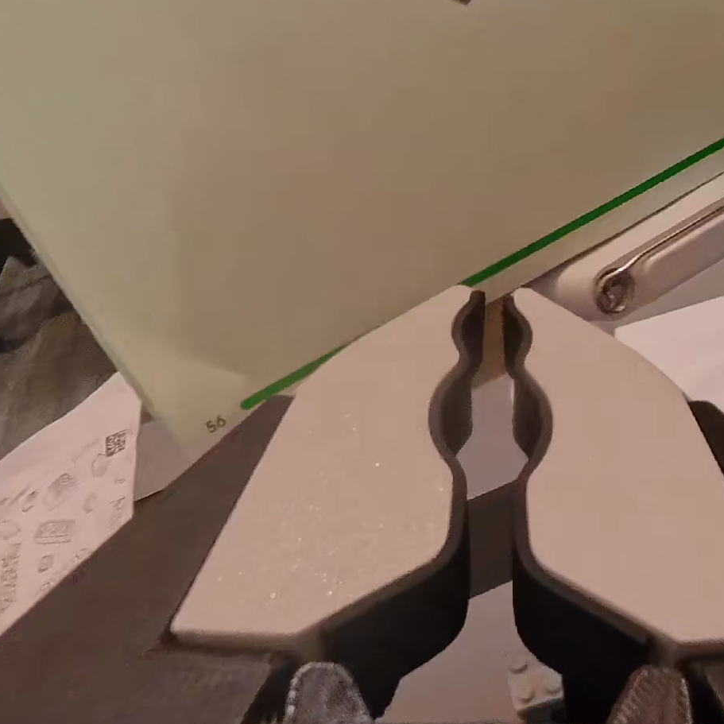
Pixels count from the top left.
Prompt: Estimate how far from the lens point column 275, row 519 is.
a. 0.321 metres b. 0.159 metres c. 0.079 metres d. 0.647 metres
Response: c

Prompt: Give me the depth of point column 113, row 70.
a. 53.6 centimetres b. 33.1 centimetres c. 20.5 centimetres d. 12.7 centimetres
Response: d

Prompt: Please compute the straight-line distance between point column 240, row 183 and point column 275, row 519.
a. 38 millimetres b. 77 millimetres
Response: b

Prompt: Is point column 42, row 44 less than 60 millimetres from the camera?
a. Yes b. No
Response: b

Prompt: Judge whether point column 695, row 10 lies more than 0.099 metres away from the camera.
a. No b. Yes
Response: b

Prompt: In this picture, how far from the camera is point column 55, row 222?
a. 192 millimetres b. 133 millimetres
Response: b

